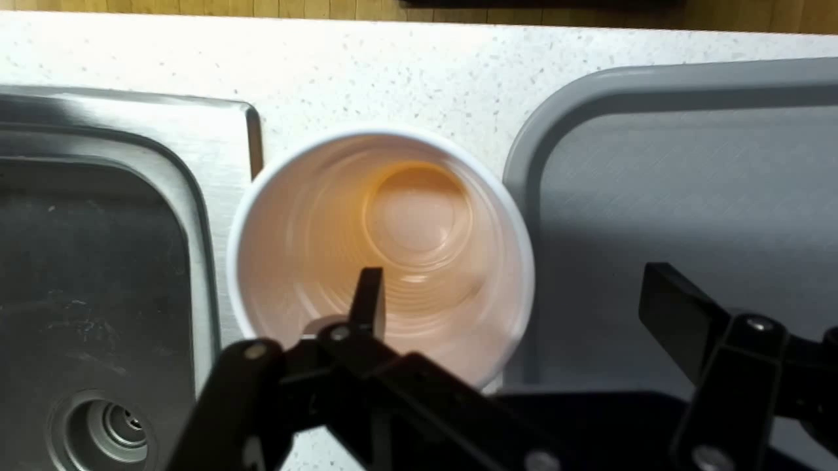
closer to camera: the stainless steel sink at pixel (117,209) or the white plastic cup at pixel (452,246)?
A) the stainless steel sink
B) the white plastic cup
B
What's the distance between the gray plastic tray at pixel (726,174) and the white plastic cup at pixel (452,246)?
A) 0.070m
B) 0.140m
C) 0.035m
B
